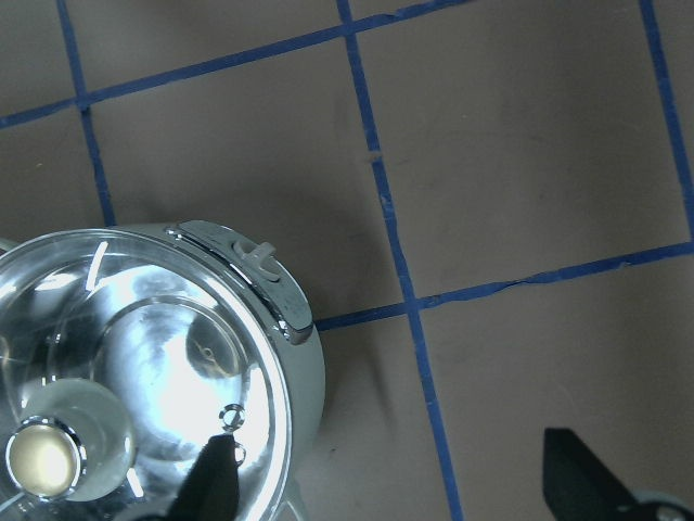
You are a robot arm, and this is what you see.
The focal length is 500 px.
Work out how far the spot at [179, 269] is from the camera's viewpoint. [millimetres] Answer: 313 mm
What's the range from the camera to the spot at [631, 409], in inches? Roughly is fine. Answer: 16 in
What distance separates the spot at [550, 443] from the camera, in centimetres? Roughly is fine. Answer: 14 cm
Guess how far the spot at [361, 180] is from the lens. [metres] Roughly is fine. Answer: 0.42 m
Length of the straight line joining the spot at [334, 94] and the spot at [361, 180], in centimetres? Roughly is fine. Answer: 8 cm
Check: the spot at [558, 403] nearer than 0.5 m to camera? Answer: yep
